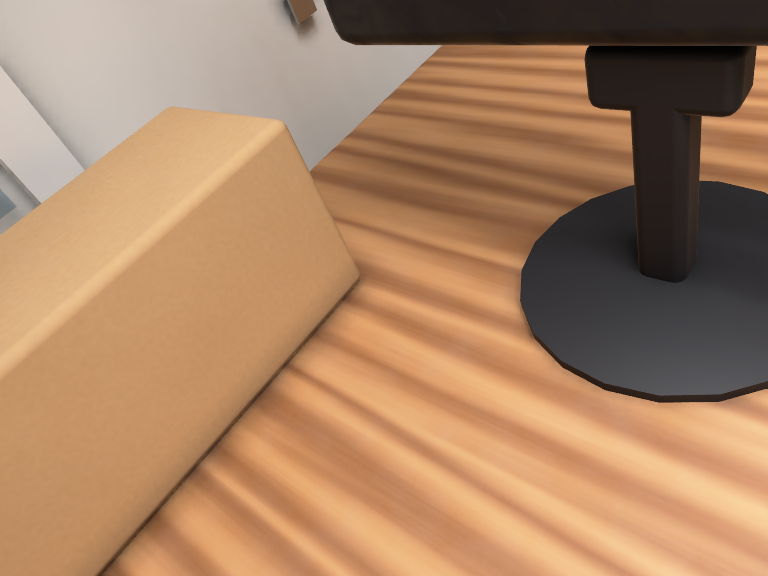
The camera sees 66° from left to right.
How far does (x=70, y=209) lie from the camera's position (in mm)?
545

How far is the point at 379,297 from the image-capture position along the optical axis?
2.103 feet

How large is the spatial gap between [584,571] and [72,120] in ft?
2.23

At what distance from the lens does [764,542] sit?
0.37 metres

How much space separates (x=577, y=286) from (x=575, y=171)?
0.642 feet

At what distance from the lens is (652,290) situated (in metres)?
0.51

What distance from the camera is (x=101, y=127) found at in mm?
705

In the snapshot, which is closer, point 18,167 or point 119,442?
point 119,442

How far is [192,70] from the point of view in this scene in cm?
77.1

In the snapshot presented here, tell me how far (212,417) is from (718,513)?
1.364ft

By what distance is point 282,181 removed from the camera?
54.8 cm

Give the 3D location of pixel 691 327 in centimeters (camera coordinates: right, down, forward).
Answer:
(24.4, 3.1, 47.3)

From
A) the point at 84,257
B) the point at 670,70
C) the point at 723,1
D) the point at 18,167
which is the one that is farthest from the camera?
the point at 18,167

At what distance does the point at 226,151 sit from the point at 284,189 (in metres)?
0.06

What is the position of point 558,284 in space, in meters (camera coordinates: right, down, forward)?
(0.162, -0.003, 0.552)

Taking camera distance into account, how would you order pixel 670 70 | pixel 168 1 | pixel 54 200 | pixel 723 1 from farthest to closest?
pixel 168 1, pixel 54 200, pixel 670 70, pixel 723 1

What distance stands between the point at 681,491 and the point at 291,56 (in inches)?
29.75

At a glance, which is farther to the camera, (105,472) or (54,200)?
(54,200)

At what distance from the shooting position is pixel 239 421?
584 mm

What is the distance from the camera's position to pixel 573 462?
0.45 meters

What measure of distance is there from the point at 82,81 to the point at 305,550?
56.3 centimetres

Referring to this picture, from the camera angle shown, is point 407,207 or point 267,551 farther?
point 407,207

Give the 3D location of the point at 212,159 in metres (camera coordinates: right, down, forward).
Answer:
(-0.150, -0.112, 0.519)
